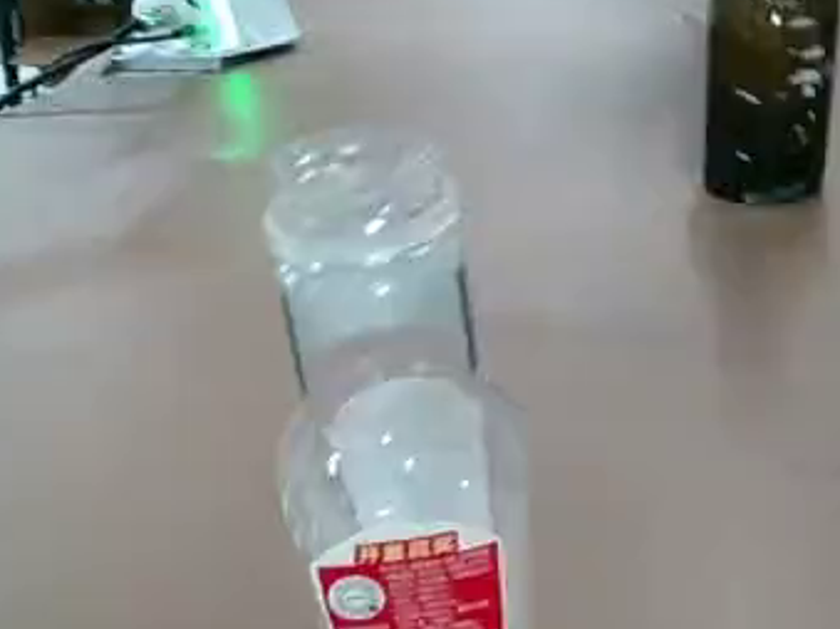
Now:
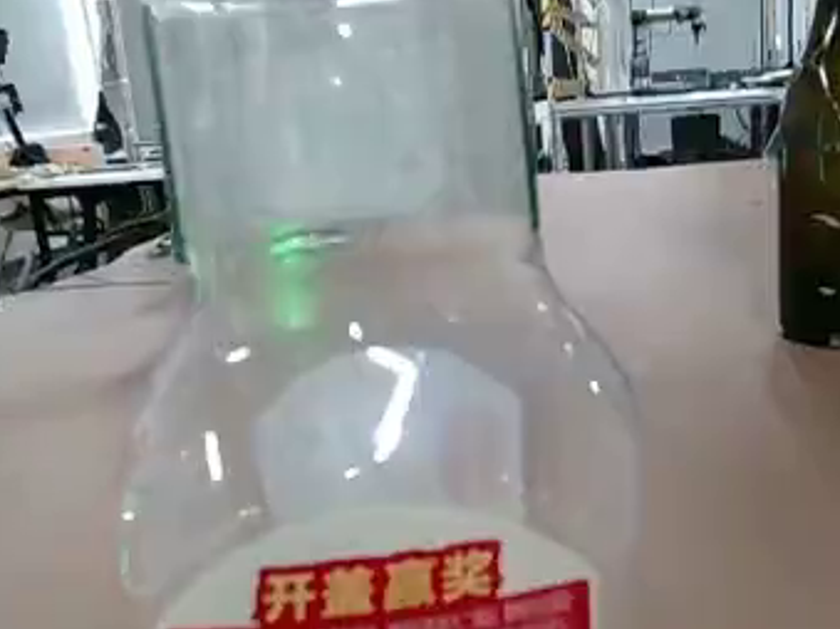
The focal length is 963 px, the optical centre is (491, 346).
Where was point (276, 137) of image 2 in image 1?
[403, 340]
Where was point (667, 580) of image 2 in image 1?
[602, 435]
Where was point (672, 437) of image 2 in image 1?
[608, 300]
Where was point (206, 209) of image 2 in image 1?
[365, 373]
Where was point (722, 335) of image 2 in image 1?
[652, 187]
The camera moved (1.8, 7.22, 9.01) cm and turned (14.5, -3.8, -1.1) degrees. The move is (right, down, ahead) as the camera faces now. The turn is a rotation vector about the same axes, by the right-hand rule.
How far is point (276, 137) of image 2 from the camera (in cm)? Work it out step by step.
In image 1: (403, 340)
Lens distortion: small
With the camera's turn undone = (403, 340) rotated by (-14.5, 3.8, 1.1) degrees = (463, 587)
Parallax in y = 587 − 137 = 450 px
Pixels from centre = 587 − 346 = 241 px
Depth = (focal length × move down − pixels from centre × move ahead) ÷ parallax = (963 × 7.22 − 241 × 9.01) ÷ 450 = (6952.86 − 2171.41) ÷ 450 = 4781.45 ÷ 450 = 10.6 cm
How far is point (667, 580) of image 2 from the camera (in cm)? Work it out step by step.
In image 1: (602, 435)
Lens distortion: small
With the camera's turn undone = (602, 435) rotated by (-14.5, 3.8, 1.1) degrees = (672, 698)
Parallax in y = 698 − 580 = 118 px
Pixels from centre = 698 − 346 = 352 px
Depth = (focal length × move down − pixels from centre × move ahead) ÷ parallax = (963 × 7.22 − 352 × 9.01) ÷ 118 = (6952.86 − 3171.52) ÷ 118 = 3781.34 ÷ 118 = 32.0 cm
